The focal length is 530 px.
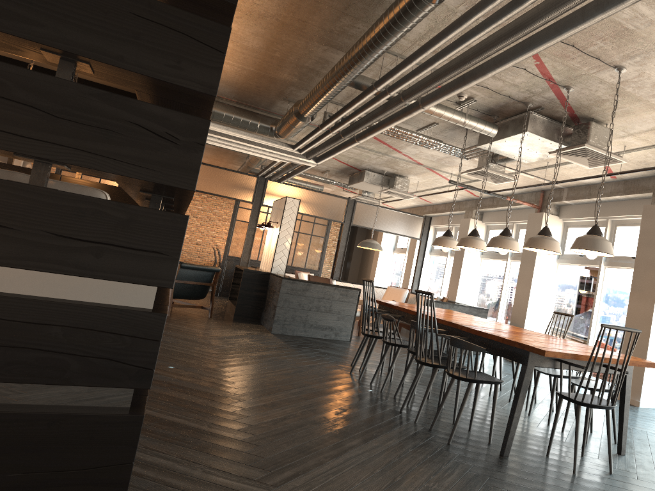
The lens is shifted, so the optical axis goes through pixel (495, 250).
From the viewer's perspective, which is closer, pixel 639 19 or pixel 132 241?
pixel 132 241

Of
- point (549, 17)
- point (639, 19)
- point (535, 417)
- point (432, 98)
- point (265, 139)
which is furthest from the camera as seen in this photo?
point (265, 139)

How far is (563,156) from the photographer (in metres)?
5.86

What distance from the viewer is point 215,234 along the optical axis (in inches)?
599

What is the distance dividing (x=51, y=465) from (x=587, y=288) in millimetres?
7636

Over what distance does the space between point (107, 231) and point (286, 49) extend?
12.5 feet

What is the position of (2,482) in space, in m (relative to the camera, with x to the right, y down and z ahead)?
(-1.67, 0.79, 1.81)

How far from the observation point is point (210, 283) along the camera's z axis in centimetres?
822

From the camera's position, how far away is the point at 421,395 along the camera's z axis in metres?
5.24

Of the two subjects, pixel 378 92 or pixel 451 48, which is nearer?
pixel 451 48

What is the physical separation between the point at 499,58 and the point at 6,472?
10.9 feet

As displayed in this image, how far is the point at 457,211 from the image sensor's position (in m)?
12.6

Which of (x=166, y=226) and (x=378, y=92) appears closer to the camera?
(x=166, y=226)

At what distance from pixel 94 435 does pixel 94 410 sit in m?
0.09

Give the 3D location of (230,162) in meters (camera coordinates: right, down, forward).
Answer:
(-6.25, -2.09, 12.50)

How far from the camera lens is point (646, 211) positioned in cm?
733

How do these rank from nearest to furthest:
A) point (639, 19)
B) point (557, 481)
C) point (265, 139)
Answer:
point (557, 481) < point (639, 19) < point (265, 139)

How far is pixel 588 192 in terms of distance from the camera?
8.62 metres

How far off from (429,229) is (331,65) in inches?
321

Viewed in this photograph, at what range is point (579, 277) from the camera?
9090 mm

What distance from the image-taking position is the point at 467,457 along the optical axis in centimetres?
355

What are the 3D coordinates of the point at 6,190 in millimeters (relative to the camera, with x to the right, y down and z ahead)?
(-1653, -205, 1796)

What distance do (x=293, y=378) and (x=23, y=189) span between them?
11.6ft
